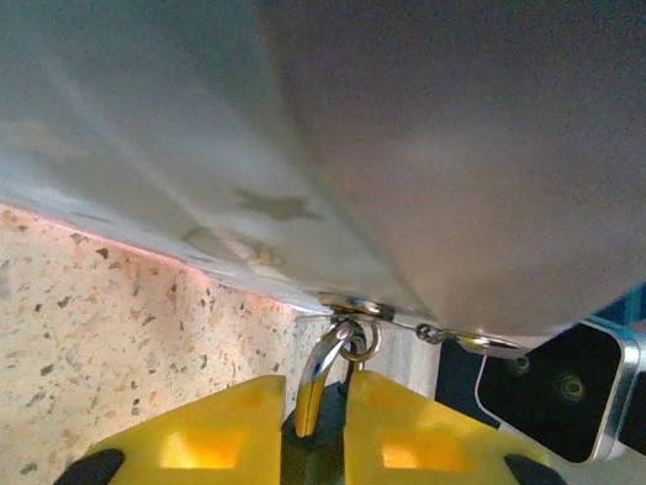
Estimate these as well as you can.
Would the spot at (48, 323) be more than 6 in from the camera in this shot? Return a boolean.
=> false
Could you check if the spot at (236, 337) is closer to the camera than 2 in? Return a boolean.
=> false
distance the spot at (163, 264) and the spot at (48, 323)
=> About 1 in, straight-line.
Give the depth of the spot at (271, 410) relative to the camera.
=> 3 in from the camera.
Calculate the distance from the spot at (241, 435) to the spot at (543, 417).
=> It's about 5 in.
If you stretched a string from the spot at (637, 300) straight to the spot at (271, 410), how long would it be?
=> Around 29 in, point to point.
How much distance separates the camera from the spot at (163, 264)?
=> That's 4 in.
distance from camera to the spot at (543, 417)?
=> 6 in from the camera.
